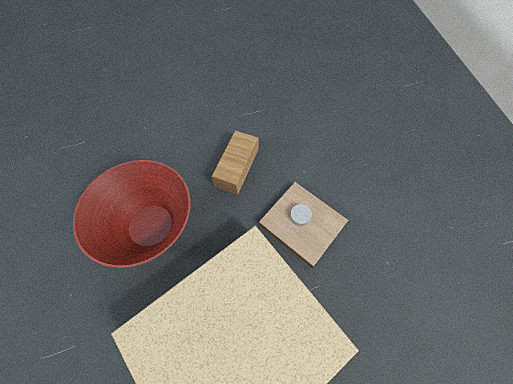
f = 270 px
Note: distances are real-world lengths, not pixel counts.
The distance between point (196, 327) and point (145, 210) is 13 centimeters.
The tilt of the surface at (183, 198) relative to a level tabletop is 58 deg.
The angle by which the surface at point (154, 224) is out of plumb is 90 deg.
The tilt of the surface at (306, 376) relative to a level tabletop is 0 deg.
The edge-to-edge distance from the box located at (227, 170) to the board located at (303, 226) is 4 centimeters.
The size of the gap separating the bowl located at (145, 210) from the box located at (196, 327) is 3 centimeters.
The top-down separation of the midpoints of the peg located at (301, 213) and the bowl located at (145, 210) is 15 centimeters.
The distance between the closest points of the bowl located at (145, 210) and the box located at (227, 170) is 4 centimeters.
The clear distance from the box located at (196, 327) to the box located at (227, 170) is 5 centimeters.
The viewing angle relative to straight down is 26 deg.
